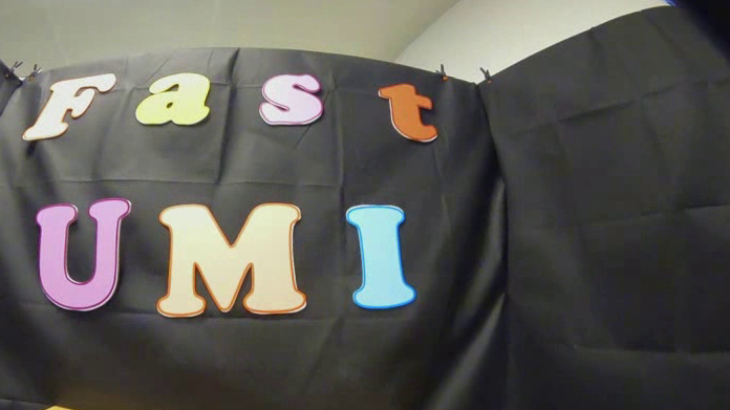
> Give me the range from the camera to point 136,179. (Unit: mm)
The distance from the camera to point 136,179 is 672mm.
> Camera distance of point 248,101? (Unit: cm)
The camera is separated from point 248,101 by 85.3cm.
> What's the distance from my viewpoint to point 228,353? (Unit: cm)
Point 228,353 sits 62.3cm from the camera.
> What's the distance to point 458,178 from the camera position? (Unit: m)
From the lens, point 458,178 is about 1.006m away.
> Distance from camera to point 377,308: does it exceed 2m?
no
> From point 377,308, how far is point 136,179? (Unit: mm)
Measured in 3D, the distance from point 377,308 to point 136,179 is 696mm.
